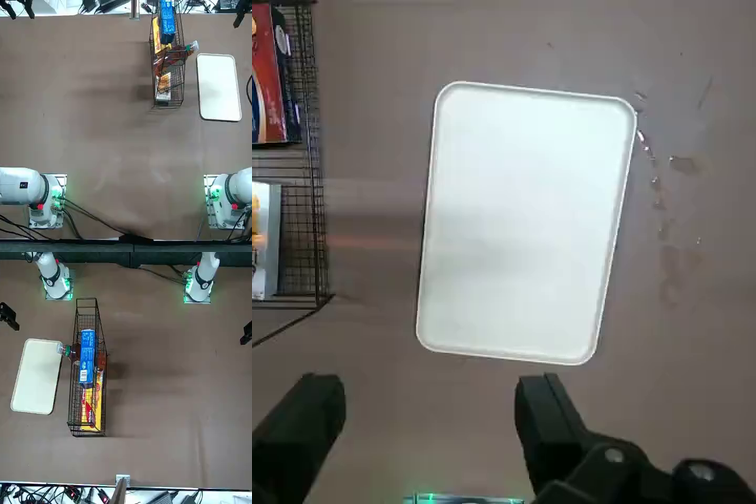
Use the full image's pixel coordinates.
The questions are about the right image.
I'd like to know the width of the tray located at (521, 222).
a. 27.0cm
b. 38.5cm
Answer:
a.
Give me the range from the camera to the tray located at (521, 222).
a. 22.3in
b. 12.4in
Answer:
a.
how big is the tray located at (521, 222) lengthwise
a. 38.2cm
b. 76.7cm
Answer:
a.
